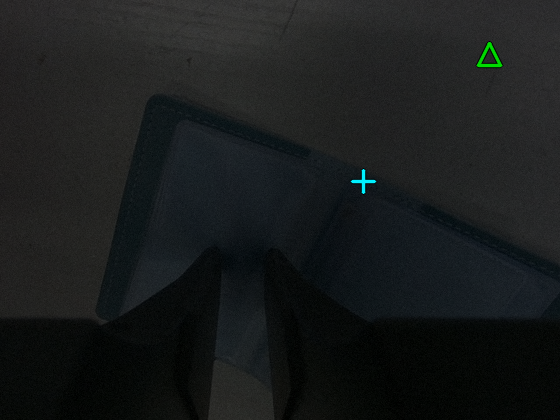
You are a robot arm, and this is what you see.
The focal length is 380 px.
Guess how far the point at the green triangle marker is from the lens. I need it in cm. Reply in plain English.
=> It's roughly 12.4 cm from the lens.
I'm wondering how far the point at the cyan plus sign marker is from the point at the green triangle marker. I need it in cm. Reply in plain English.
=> Straight line: 5.5 cm.
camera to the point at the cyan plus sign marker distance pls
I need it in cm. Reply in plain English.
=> The camera is 13.9 cm from the point at the cyan plus sign marker.
